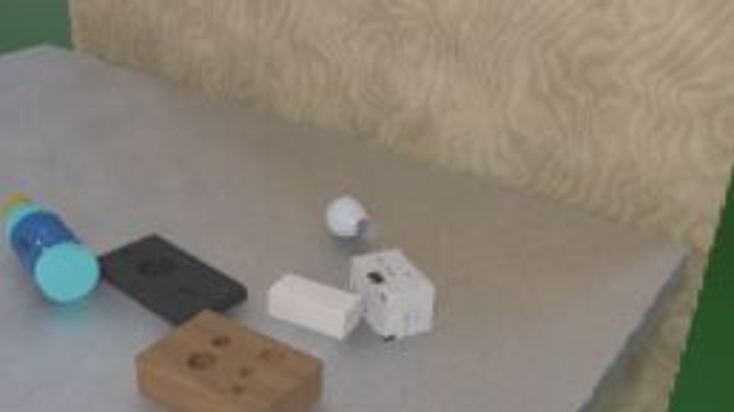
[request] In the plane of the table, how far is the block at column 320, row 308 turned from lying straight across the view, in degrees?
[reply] 27
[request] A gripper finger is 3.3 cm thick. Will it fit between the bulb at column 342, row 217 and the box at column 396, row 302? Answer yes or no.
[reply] yes
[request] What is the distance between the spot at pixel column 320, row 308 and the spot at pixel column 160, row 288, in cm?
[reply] 14.0
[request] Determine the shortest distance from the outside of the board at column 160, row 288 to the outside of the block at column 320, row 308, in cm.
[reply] 2.8
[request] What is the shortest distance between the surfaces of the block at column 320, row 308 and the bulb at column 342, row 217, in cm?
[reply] 10.5
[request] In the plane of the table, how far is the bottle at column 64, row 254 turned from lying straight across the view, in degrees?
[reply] 54
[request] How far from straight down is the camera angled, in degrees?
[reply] 63
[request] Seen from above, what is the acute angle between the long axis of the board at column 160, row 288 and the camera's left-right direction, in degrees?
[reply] 42
